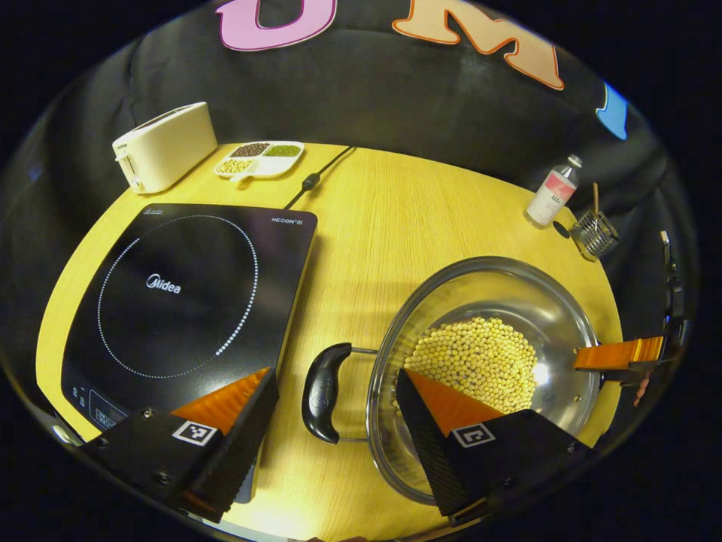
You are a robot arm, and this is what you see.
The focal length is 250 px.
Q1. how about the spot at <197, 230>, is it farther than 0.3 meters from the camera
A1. no

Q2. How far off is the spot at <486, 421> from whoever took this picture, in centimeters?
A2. 7.2

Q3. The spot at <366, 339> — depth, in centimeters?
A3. 21.0

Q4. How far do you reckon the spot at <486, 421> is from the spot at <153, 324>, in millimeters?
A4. 237

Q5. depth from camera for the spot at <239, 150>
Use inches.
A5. 14.6

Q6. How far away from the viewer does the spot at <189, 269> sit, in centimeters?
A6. 17.7

